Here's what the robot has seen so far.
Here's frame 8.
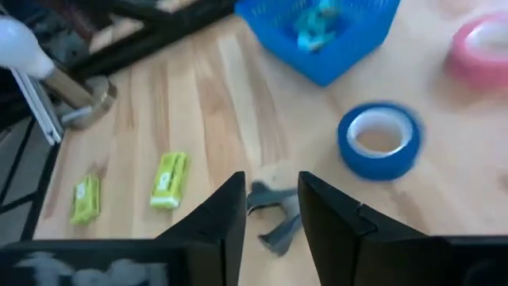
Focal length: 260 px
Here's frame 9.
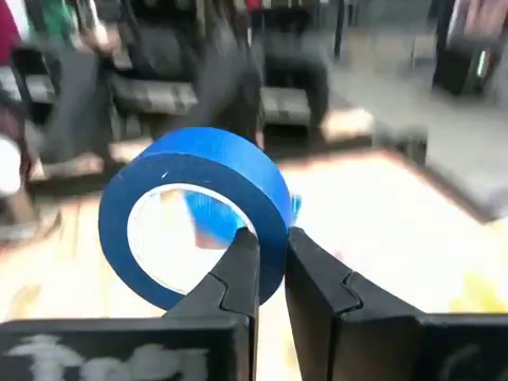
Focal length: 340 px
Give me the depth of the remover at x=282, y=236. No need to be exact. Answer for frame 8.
Approximately 19 cm.
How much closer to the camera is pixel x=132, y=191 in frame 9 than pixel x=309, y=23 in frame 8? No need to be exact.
20 cm.
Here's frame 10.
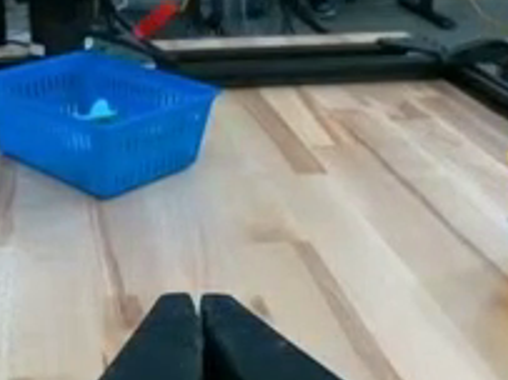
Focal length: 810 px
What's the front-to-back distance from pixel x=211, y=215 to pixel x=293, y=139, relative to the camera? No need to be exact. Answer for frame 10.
Approximately 13 cm.
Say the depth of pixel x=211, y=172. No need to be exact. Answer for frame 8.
Approximately 26 cm.
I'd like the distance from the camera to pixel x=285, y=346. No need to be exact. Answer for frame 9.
Approximately 37 cm.
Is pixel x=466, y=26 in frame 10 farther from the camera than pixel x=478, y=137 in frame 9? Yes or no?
Yes.
